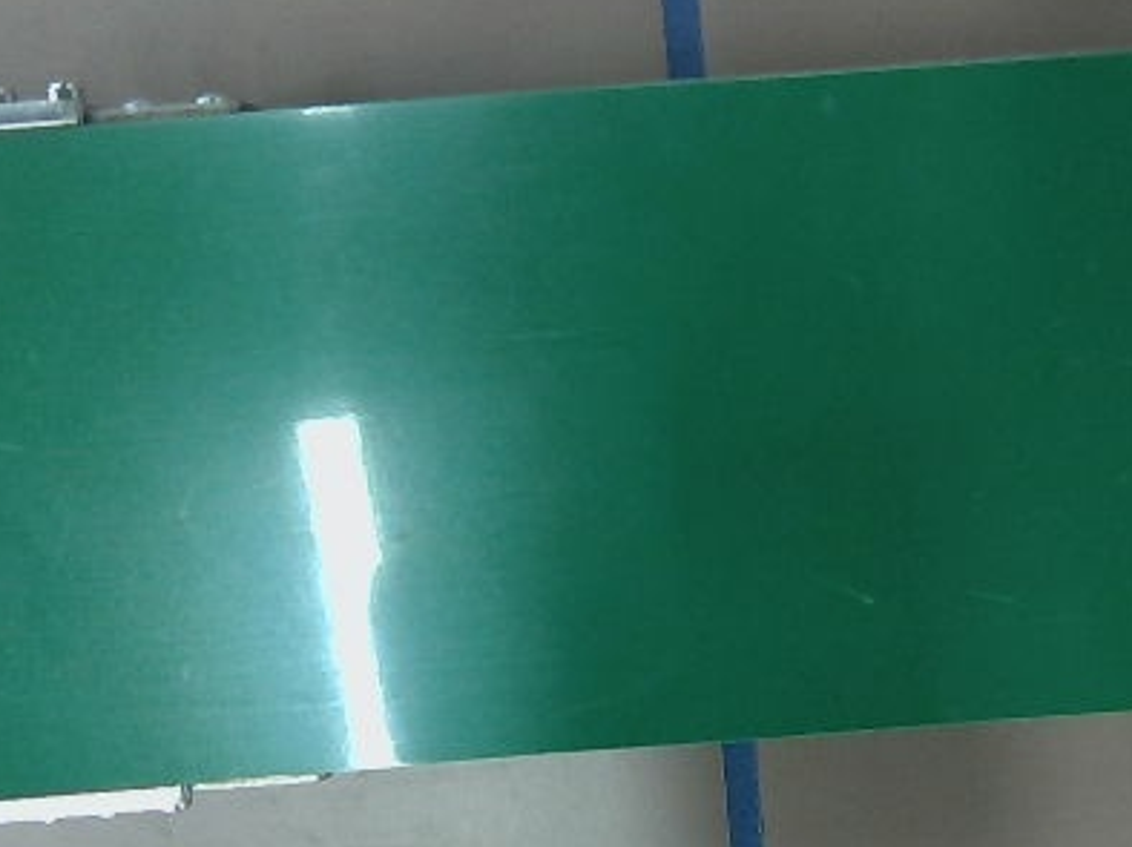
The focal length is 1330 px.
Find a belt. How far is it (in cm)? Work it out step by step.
Location: (690, 420)
Opposite edges: (681, 87), (735, 736)
Apparent span = √((735 - 681)² + (736 - 87)²) = 651 px
True span ≈ 14.9 cm
Depth = focal length · true span / apparent span = 1330 · 14.9 / 651 = 30.4 cm
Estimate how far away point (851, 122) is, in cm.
29.4
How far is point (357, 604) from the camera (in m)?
0.311
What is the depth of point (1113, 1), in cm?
35.3
